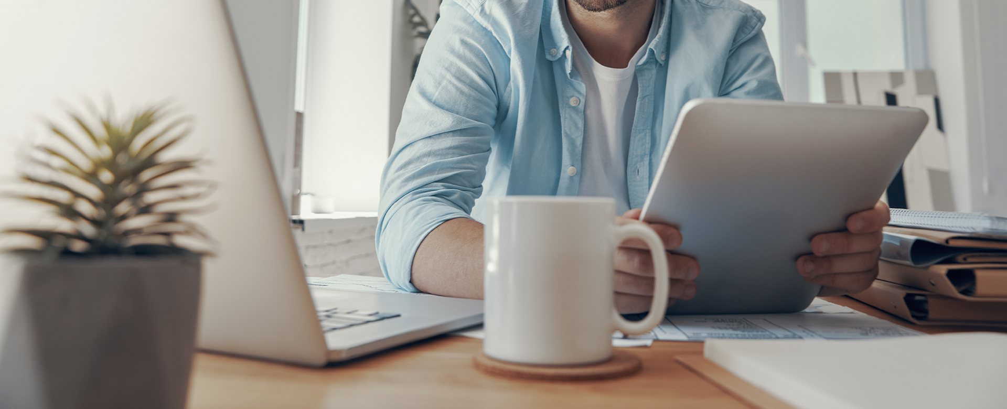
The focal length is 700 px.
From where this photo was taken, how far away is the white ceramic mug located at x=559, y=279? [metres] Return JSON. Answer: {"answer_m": 0.410}
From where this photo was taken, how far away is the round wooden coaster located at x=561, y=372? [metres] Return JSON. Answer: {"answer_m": 0.406}
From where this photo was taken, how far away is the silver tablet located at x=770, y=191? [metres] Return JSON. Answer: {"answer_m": 0.555}
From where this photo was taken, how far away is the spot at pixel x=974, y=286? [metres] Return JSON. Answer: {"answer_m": 0.588}
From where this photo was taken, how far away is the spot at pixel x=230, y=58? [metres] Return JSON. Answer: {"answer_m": 0.364}
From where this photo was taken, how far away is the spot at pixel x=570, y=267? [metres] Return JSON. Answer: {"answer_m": 0.410}
